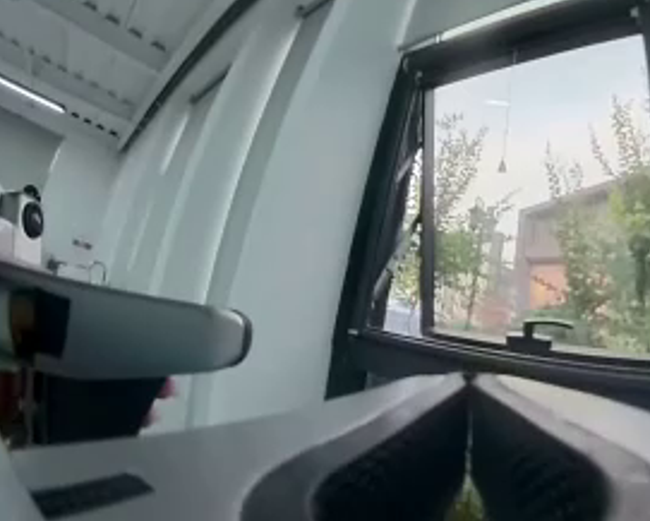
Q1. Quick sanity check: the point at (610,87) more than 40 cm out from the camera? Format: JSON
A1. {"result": true}

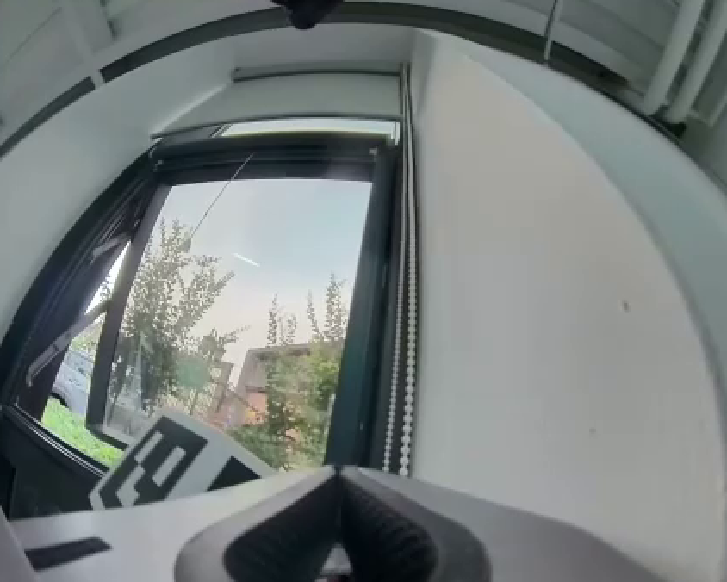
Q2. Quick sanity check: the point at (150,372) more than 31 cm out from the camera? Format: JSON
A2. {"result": true}

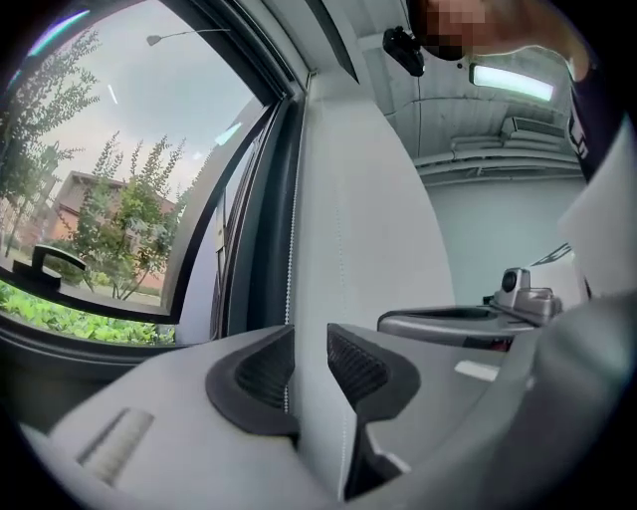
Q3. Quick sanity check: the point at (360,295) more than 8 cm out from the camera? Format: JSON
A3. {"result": true}

